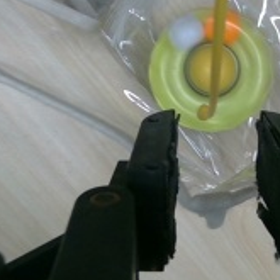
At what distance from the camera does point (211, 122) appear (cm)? approx. 27.3 centimetres
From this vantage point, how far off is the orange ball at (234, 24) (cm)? approx. 25.3 centimetres
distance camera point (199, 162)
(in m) approx. 0.315 metres
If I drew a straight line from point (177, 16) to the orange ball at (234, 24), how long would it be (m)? approx. 0.054 metres
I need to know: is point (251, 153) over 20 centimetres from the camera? yes
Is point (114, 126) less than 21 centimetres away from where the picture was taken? no
